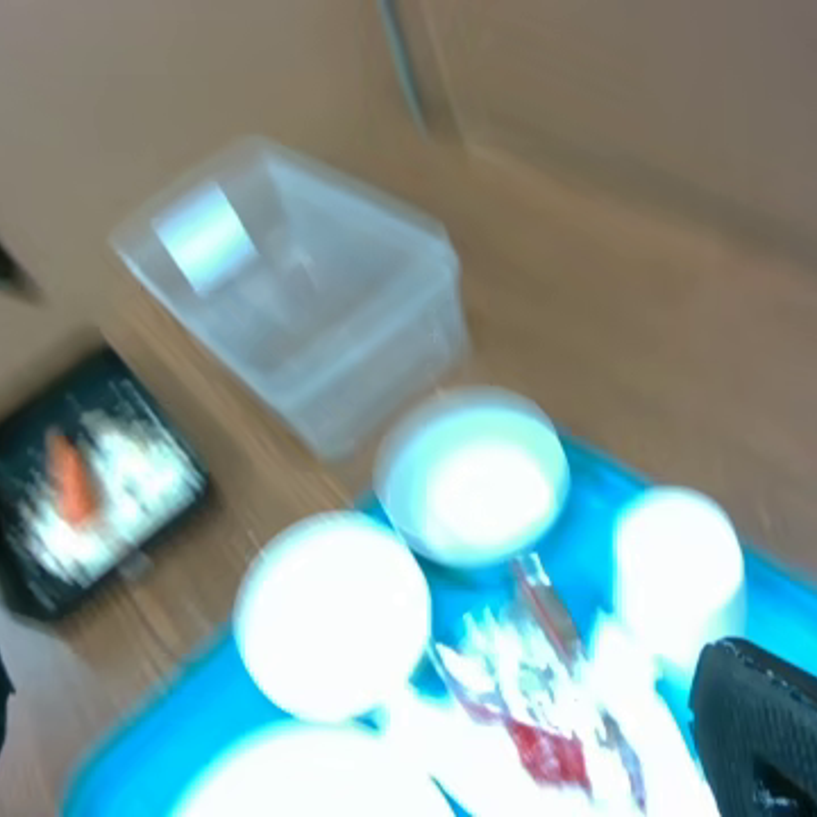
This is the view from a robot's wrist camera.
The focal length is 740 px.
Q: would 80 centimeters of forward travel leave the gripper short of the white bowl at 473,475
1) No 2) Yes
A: 1
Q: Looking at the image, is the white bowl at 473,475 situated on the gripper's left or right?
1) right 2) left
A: 1
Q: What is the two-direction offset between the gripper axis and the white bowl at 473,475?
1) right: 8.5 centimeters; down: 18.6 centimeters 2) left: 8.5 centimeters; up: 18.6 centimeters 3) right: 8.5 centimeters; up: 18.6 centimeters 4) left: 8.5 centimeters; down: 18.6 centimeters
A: 1
